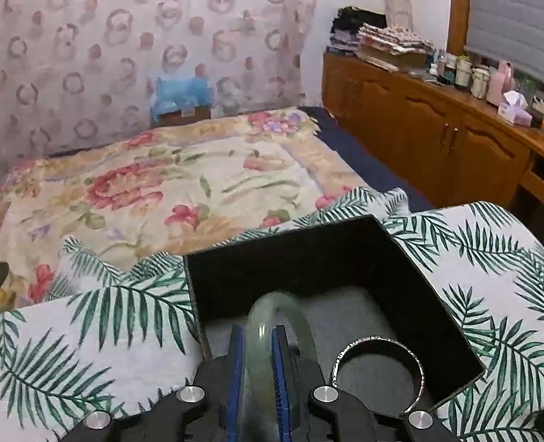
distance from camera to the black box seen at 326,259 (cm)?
about 20.4 centimeters
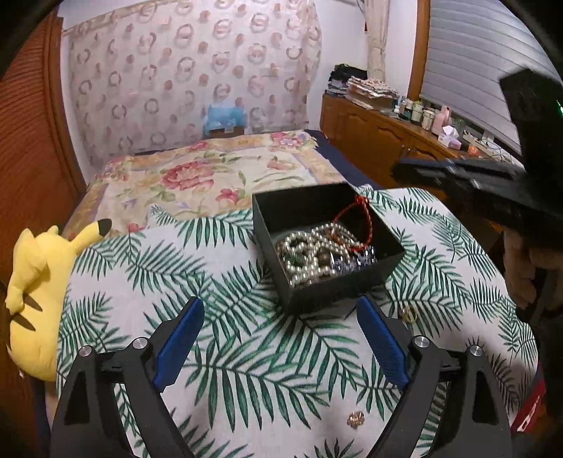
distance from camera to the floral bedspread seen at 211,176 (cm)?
about 92.7 centimeters
